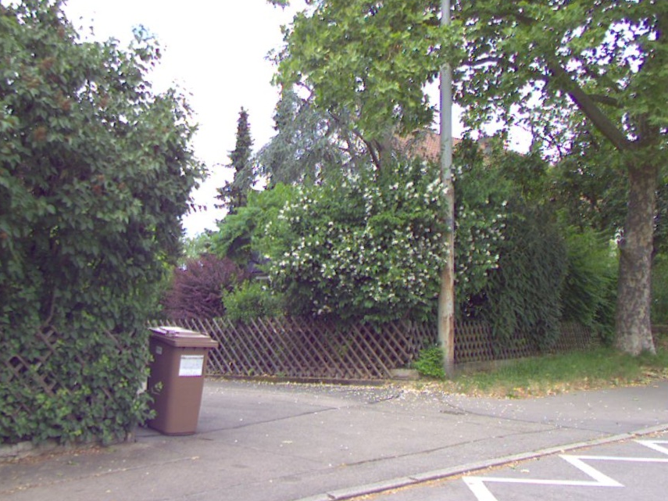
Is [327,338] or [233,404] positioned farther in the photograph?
[327,338]

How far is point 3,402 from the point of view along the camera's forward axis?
19.9ft

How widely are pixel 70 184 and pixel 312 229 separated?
7269mm

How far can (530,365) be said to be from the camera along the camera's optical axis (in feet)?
44.9

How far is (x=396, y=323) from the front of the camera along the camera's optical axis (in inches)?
508

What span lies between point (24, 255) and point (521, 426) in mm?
6014

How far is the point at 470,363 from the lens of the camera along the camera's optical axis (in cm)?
1429

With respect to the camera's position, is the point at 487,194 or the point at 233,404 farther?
the point at 487,194

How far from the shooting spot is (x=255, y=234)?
16390 mm

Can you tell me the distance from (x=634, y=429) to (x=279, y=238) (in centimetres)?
598

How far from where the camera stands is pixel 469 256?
1326 centimetres

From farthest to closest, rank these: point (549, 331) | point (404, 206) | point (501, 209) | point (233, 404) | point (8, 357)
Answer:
point (549, 331) → point (501, 209) → point (404, 206) → point (233, 404) → point (8, 357)

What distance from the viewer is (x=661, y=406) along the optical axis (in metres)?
11.4

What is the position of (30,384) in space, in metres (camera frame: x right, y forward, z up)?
(-2.64, 6.42, -1.13)

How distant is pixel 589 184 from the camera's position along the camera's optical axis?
2568 centimetres

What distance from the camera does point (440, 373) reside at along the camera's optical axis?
12772 mm

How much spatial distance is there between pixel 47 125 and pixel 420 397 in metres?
7.39

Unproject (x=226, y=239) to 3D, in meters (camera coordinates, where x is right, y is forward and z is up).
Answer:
(-2.32, 16.73, 0.23)

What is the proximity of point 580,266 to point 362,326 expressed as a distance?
8775 mm

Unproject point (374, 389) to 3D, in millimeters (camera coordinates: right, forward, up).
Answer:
(588, 12064, -2029)

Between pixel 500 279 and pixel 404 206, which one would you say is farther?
pixel 500 279

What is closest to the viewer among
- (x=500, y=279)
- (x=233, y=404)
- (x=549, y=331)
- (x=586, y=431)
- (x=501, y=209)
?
(x=586, y=431)

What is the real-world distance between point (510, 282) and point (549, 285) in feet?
7.02
